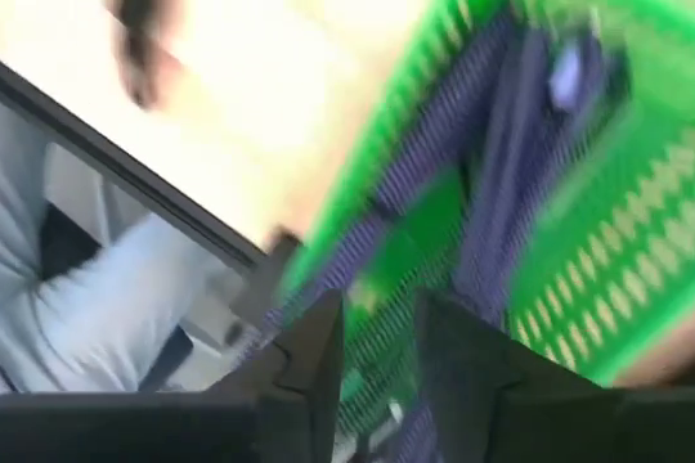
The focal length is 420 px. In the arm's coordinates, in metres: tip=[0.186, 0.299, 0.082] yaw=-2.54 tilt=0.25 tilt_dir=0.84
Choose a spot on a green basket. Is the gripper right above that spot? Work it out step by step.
Green basket: pixel (602, 193)
Going straight down, the gripper lands at: (403, 233)
Error right in the image ≈ 0.079 m
Error up in the image ≈ 0.005 m
Image right, in the arm's axes = (cos(yaw), sin(yaw)) = (cos(-2.54), sin(-2.54)) = (-0.824, -0.566)
Image up, in the arm's axes = (-sin(yaw), cos(yaw)) = (0.566, -0.824)
Move = error right × image right + error up × image up = 0.079 × (-0.824, -0.566) + 0.005 × (0.566, -0.824) = (-0.062, -0.049) m
New position = tip + move = (0.186, 0.299) + (-0.062, -0.049) = (0.124, 0.250) m
Length of the move = √((-0.062)² + (-0.049)²) = 0.079 m
Lined up (within 0.02 m)? 0.079 ≥ 0.02, so no
